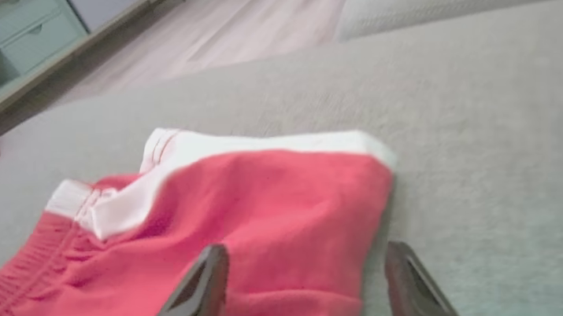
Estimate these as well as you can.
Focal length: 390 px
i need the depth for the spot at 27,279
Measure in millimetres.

145 millimetres.

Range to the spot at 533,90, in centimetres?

18.0 centimetres.

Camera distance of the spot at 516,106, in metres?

0.174 metres.

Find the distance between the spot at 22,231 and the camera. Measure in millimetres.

254 millimetres.

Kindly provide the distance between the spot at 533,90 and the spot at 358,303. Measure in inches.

5.4 inches.

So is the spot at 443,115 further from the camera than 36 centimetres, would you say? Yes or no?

No.

